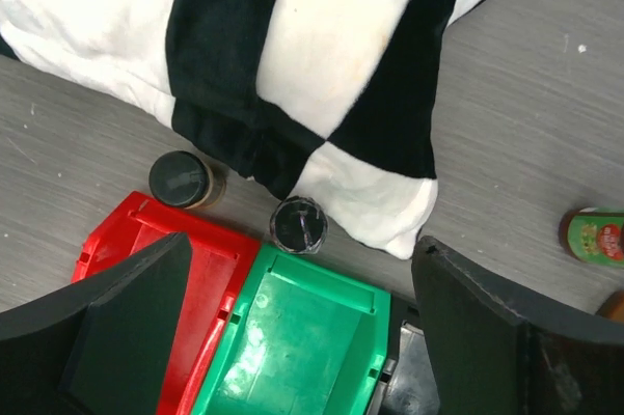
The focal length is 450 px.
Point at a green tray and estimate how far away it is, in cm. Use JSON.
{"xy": [297, 363], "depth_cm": 41.2}
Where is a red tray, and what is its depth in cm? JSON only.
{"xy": [141, 219], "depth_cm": 37.1}
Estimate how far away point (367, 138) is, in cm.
30.8
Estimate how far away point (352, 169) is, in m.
0.328
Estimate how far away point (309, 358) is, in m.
0.412
